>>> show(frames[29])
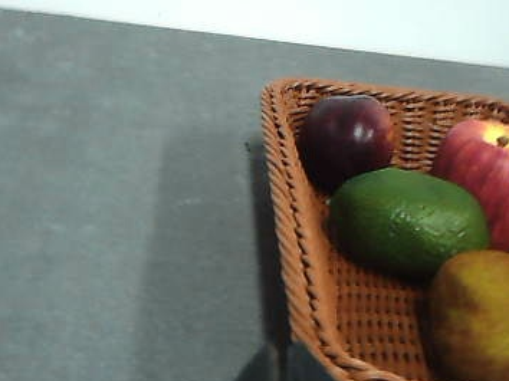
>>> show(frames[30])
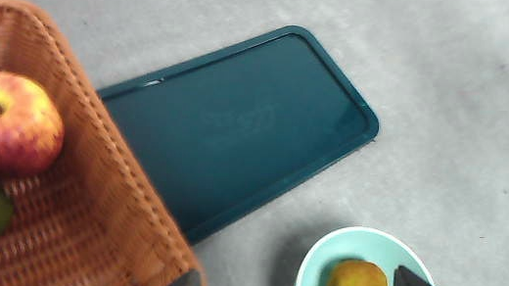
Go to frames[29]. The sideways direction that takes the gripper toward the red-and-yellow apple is right.
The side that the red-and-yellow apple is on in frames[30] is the left.
